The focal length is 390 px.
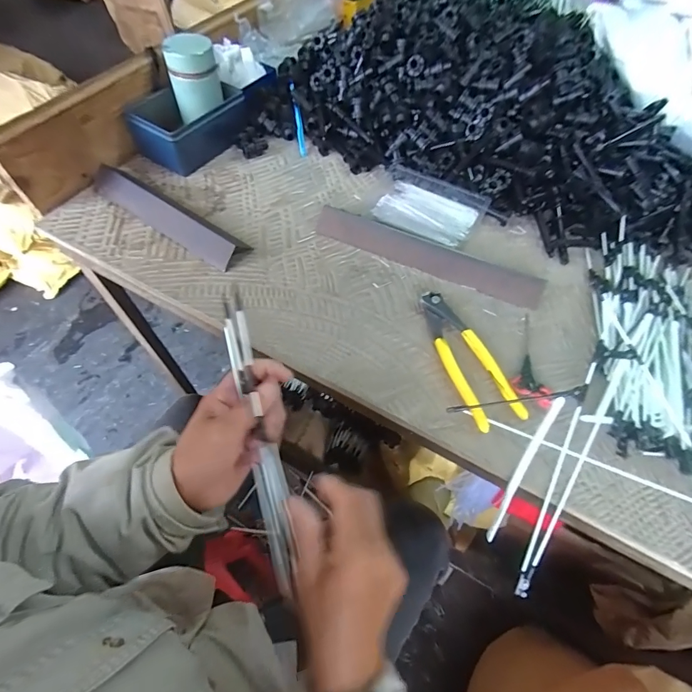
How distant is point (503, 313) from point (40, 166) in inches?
23.28

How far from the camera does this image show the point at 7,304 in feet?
4.88

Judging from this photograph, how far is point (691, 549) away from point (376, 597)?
28.1cm

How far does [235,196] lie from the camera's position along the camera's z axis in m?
0.55

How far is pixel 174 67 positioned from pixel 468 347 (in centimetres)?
54.2

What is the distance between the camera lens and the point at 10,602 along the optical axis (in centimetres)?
21.0

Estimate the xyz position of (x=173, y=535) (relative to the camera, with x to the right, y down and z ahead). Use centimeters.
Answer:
(-12.9, 14.1, 29.3)

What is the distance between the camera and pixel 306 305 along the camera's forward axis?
1.467 feet

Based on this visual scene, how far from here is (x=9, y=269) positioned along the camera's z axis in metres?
1.48

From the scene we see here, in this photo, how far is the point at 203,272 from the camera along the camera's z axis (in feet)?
1.54

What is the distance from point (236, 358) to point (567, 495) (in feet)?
1.02

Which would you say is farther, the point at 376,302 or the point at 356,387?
the point at 376,302

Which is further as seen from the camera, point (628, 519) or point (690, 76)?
point (690, 76)

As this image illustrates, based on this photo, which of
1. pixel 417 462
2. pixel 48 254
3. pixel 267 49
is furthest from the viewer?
pixel 48 254

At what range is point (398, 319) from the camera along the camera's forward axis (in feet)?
1.47

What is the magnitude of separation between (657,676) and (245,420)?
2.187ft

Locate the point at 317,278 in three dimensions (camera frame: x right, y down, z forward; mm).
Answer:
(-34, -80, 470)

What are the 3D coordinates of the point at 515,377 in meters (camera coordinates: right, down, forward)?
(0.176, 0.033, 0.408)

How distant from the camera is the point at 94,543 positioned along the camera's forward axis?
278 millimetres

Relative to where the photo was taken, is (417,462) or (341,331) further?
(417,462)

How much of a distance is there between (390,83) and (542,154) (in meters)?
0.24

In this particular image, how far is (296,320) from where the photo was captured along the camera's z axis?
0.43 m

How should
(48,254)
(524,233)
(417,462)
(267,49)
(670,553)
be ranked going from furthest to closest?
(48,254) → (417,462) → (267,49) → (524,233) → (670,553)
